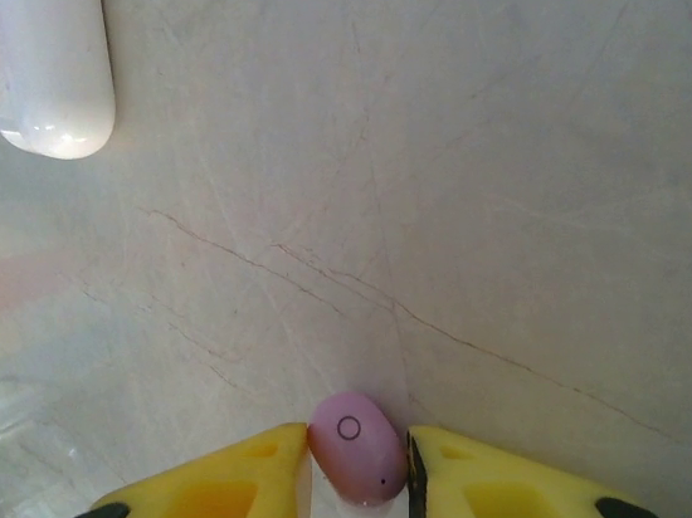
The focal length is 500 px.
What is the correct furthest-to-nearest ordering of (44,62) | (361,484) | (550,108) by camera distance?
(44,62) → (361,484) → (550,108)

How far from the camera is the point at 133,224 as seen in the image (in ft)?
0.457

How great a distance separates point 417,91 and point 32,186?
6.37 inches

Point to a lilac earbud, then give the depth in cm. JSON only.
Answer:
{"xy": [356, 462], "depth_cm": 8.5}

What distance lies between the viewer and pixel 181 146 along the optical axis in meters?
0.116

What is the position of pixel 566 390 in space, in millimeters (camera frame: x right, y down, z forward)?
(32, 19, 72)

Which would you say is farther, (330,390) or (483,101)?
(330,390)

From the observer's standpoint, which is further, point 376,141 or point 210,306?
point 210,306

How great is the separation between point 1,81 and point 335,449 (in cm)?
11.5

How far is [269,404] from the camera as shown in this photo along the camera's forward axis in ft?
0.393

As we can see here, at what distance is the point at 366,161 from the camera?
84 mm

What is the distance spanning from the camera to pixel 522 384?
7.6cm

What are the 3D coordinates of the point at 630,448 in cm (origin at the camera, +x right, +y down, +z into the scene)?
(4.0, 2.7, 6.8)

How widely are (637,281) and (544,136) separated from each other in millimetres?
22

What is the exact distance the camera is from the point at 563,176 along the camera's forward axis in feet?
0.212

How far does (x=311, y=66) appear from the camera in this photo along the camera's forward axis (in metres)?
0.086

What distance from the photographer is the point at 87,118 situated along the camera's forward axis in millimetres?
119

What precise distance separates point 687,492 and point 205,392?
11.2cm
